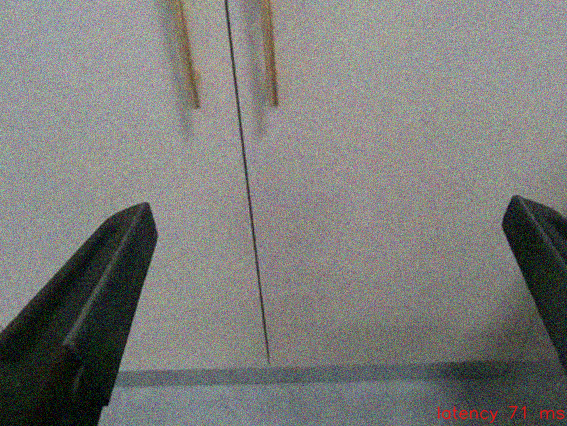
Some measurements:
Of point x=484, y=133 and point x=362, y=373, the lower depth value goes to point x=484, y=133.
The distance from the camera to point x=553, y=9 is 45.1 cm.
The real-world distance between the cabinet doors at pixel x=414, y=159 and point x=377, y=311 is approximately 25.4 cm.
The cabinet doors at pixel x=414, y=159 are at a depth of 54.3 cm.
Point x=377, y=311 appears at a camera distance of 68.8 cm.
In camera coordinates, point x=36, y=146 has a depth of 52.9 cm.
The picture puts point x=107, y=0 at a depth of 44.3 cm.
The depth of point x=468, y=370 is 85.1 cm.
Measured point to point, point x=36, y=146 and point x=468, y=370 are 78.7 cm apart.
